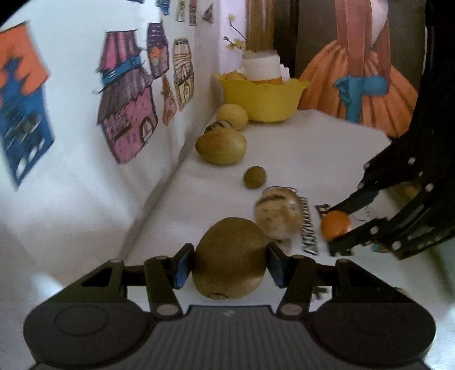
the big brown kiwi-like fruit located at column 229, row 256 aperture needed ... 1.9 inches.
more distant: the yellow bowl or the big brown kiwi-like fruit located at column 229, row 256 ... The yellow bowl.
